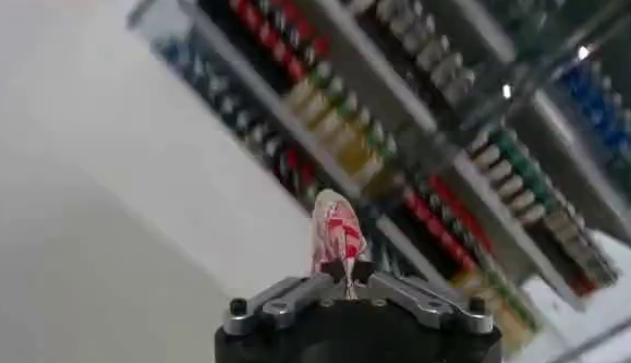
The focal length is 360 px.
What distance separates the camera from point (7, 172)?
24.3 centimetres

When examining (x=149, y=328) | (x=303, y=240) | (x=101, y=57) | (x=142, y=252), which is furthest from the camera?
(x=303, y=240)

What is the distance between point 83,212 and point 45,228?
0.032 m

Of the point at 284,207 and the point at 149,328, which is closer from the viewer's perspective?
the point at 149,328

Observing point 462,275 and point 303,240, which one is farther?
point 462,275

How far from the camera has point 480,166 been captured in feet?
4.308

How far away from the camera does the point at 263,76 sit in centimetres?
123.2

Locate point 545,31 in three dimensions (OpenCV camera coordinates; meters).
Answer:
(0.768, -0.501, 1.168)

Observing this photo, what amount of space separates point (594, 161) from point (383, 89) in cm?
84.1

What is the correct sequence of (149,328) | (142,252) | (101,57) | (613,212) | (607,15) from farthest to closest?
(613,212) > (607,15) > (101,57) > (142,252) > (149,328)

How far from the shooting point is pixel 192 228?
0.353m

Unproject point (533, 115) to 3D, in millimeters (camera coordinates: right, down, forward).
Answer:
(824, -251, 1329)

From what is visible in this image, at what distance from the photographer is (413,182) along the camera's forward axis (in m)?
1.201

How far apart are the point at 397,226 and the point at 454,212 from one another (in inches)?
8.94

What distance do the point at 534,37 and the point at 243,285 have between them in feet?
4.261

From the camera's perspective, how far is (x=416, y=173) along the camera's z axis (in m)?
1.191

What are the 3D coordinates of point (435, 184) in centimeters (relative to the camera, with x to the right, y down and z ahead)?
(45.2, 1.3, 134.2)

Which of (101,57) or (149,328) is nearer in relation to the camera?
(149,328)

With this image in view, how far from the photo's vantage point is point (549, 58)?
1.101 metres

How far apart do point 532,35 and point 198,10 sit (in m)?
1.116

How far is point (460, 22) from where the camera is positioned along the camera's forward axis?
1315mm

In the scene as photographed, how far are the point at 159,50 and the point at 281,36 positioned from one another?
41.2 centimetres

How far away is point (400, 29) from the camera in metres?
1.196
